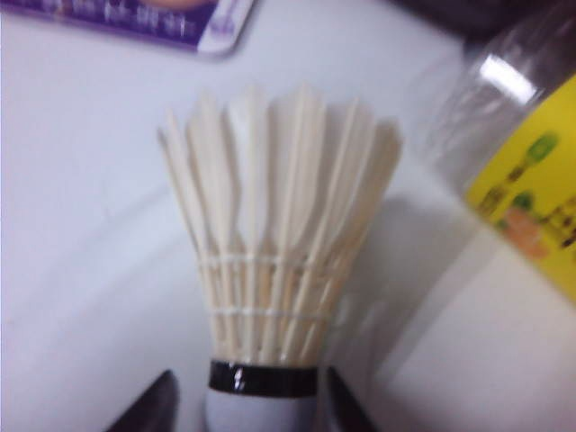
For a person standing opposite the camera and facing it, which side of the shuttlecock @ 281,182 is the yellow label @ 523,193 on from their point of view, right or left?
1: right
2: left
2
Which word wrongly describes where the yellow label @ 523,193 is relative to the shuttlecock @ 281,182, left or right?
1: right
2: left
2
